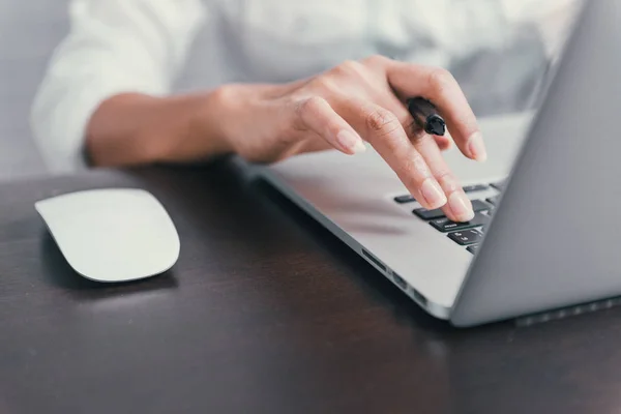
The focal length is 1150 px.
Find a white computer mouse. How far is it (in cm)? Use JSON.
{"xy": [112, 233], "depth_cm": 61.9}
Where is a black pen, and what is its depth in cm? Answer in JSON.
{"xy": [426, 116], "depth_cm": 70.0}
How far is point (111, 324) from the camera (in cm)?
56.4
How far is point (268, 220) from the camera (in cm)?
68.7
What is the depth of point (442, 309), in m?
0.556
